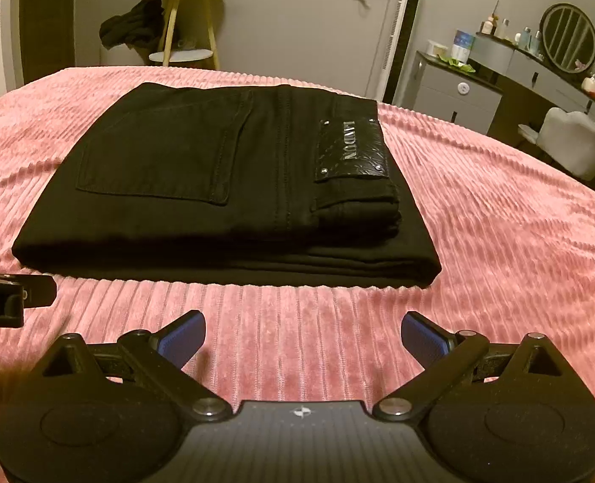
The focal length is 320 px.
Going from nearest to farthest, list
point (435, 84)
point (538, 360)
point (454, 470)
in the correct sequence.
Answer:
1. point (454, 470)
2. point (538, 360)
3. point (435, 84)

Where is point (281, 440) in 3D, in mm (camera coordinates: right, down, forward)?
(-3, 36, 49)

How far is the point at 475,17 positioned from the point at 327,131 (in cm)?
166.3

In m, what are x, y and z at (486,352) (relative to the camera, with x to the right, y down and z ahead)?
(0.055, 0.032, 0.076)

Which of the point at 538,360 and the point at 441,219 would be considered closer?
the point at 538,360

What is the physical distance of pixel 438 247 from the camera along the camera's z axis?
0.837 feet

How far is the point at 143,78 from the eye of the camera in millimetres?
474

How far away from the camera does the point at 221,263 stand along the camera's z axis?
20.7cm

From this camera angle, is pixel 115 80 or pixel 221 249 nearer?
pixel 221 249

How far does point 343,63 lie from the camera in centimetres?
158.8

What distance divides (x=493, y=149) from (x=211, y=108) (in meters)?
0.42

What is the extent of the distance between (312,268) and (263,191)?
63 mm

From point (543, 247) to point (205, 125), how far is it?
14.49 inches

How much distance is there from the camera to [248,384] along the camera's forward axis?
155mm

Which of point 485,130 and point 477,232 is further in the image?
point 485,130

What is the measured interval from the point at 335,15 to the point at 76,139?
1642mm

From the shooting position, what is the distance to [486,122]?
4.007 feet

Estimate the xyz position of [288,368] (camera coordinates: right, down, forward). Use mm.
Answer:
(-5, 71, 165)

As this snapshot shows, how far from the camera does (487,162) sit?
387 millimetres

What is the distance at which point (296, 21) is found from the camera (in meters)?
1.47

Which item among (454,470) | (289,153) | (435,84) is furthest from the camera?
(435,84)

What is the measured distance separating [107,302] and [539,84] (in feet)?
5.59

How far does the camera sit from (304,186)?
226 millimetres
